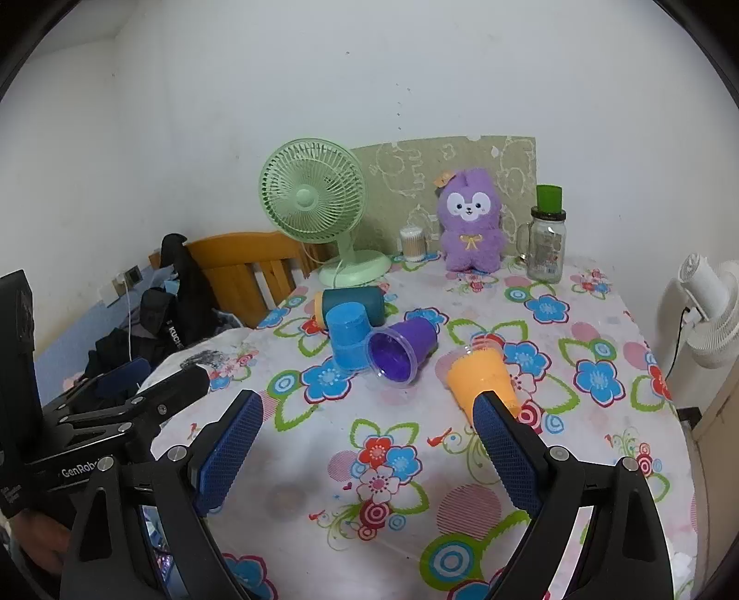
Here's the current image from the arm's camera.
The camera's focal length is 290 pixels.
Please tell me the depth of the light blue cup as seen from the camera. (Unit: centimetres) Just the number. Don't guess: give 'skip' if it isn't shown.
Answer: 36.3
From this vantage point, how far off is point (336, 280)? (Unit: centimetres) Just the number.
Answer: 62.9
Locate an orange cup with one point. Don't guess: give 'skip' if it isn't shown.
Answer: (481, 376)
